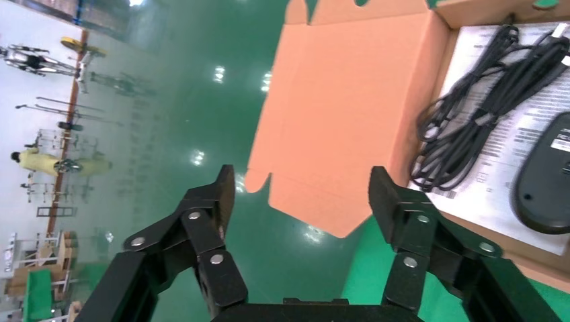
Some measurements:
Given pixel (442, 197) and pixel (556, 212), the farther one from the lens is pixel (442, 197).
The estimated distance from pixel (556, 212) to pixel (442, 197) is 10 centimetres.
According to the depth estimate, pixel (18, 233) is 489 centimetres from the camera.
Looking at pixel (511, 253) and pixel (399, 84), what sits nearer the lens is pixel (511, 253).
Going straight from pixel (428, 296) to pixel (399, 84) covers 24 centimetres.
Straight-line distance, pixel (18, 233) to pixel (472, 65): 669 centimetres.
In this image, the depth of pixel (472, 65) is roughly 31 centimetres.
